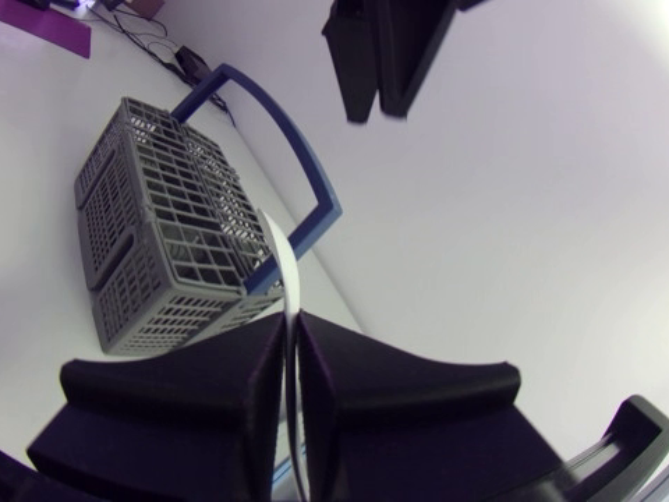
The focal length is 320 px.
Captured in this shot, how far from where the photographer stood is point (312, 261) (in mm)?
748

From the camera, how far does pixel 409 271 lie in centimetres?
70.7

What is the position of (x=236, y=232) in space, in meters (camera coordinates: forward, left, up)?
(0.258, 0.083, 0.016)

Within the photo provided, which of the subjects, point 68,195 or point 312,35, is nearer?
point 68,195

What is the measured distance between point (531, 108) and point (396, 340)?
0.65m

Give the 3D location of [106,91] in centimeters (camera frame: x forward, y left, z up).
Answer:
(41.6, 41.1, 29.4)

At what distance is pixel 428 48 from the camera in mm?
115

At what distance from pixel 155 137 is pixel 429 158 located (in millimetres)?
618

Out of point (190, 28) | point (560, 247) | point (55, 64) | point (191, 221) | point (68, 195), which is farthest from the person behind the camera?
point (190, 28)

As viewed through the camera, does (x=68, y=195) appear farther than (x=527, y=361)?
No

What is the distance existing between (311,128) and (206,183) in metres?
0.64

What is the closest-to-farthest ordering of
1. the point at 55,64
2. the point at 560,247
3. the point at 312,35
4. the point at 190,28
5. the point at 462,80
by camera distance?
the point at 55,64 < the point at 560,247 < the point at 462,80 < the point at 312,35 < the point at 190,28

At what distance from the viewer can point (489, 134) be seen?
2.127 ft

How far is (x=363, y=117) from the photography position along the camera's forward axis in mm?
181

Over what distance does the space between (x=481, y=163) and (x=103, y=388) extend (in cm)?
75.7

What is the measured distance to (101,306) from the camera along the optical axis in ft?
0.66

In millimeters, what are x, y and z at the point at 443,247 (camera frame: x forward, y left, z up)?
(680, -245, 6)

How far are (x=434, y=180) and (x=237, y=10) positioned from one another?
3.824 ft

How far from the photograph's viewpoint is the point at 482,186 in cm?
65.2

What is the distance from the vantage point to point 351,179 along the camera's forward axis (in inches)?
30.86

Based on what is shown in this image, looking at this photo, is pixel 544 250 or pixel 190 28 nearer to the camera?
pixel 544 250

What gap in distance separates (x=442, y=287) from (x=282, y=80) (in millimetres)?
783

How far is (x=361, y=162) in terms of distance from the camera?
2.548 ft
